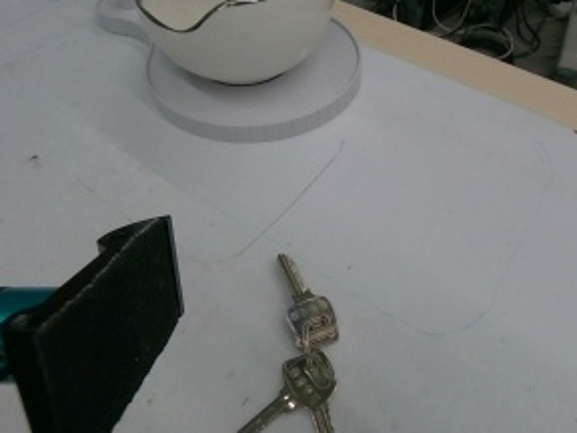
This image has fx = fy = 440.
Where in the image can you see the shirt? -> no shirt in this image
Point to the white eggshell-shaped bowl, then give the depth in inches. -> (x=233, y=23), 10.1 inches
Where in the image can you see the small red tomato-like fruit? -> no small red tomato-like fruit visible
